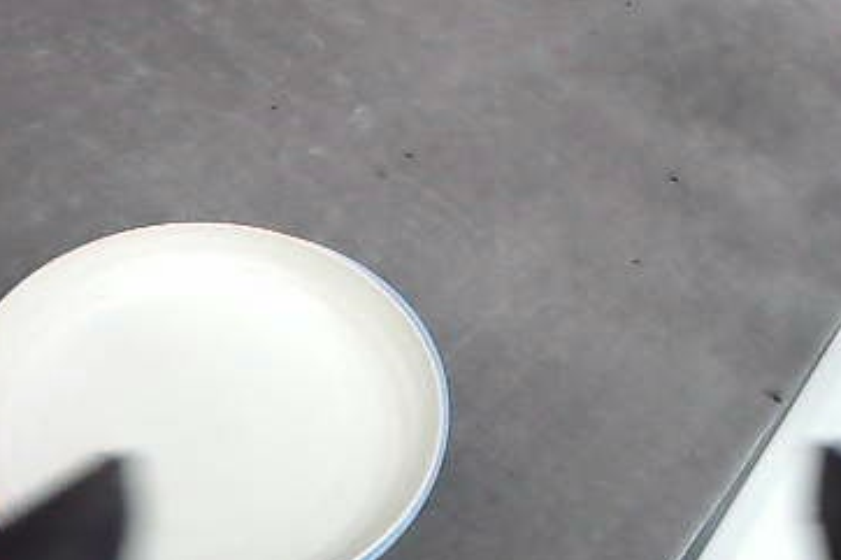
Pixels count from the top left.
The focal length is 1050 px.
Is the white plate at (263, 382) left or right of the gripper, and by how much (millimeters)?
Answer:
101 mm to the left
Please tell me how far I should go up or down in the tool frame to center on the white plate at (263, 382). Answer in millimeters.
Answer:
173 mm down
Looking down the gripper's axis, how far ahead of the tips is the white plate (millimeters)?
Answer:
333 mm
